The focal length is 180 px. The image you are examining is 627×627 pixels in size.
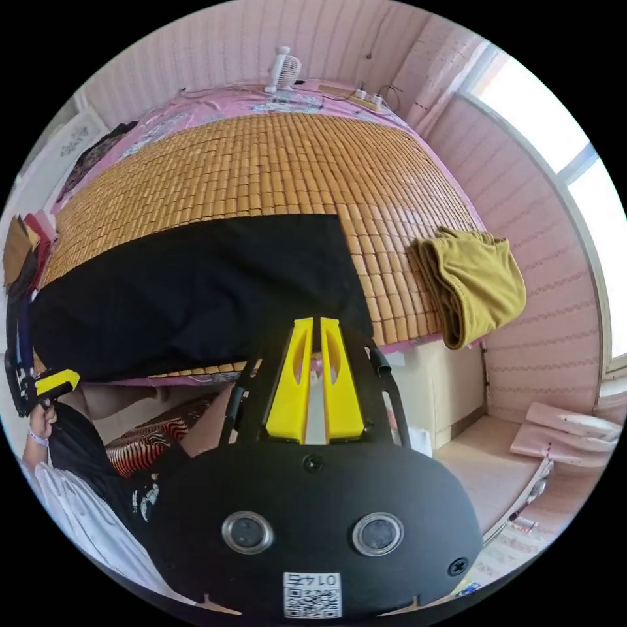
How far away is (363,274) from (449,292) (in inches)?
8.19

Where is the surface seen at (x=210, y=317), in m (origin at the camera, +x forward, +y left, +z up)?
(0.291, 0.184, 0.003)

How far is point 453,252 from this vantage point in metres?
0.348

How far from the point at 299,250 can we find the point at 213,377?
0.289 meters

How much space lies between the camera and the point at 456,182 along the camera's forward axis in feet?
1.796

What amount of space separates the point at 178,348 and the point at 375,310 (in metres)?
0.374

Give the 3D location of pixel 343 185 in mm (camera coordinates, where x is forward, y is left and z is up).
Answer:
(404, -72, 352)

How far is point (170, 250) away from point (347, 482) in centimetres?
44.6

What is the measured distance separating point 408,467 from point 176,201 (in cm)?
60.3

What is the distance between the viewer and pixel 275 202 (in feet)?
1.192

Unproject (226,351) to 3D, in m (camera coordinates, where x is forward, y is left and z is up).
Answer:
(0.288, 0.151, -0.055)

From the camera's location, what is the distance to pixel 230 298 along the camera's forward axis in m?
0.305

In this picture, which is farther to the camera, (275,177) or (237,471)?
(275,177)

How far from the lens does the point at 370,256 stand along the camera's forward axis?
0.370m

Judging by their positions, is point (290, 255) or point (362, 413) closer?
point (362, 413)

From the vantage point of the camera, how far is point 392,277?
368 mm

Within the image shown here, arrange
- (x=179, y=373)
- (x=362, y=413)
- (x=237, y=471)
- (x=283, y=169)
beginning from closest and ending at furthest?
(x=237, y=471), (x=362, y=413), (x=179, y=373), (x=283, y=169)

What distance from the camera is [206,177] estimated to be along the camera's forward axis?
1.170 ft

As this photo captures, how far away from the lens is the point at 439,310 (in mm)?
367

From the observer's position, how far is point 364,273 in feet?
1.179

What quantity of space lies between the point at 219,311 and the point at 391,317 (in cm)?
32.6

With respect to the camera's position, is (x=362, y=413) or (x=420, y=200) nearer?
(x=362, y=413)

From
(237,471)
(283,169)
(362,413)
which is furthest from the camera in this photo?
(283,169)
